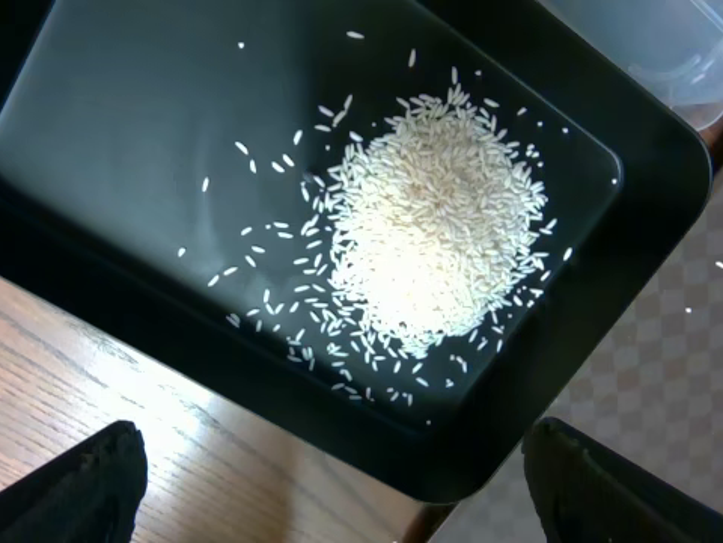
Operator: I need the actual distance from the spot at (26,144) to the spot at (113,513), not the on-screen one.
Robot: 178 millimeters
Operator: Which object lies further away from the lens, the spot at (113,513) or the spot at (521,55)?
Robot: The spot at (521,55)
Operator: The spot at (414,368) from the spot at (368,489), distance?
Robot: 75 millimeters
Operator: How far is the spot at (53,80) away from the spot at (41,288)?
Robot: 86 millimeters
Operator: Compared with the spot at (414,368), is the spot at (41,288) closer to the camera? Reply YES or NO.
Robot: YES
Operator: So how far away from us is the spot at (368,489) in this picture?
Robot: 262 millimeters
